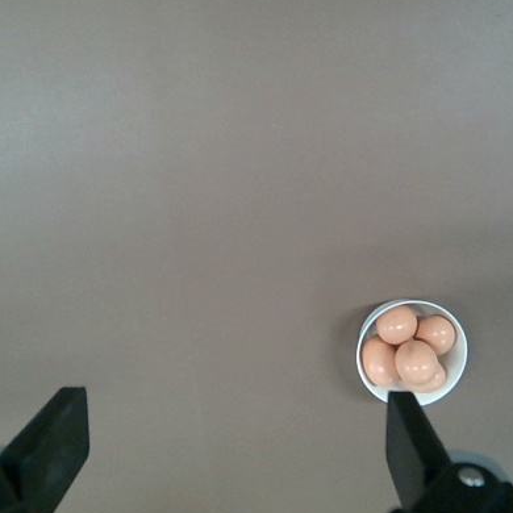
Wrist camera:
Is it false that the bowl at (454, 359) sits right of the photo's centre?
no
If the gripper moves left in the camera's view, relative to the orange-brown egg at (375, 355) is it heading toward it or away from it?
away from it
